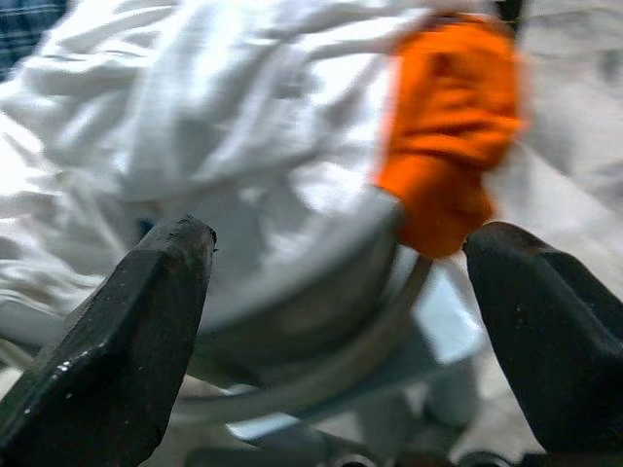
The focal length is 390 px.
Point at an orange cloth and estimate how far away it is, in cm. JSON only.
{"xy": [455, 122], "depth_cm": 16.4}
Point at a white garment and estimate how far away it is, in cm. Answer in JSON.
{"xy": [230, 112], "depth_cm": 17.6}
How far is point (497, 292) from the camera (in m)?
0.09
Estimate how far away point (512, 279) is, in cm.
8.0
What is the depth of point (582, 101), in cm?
91.0
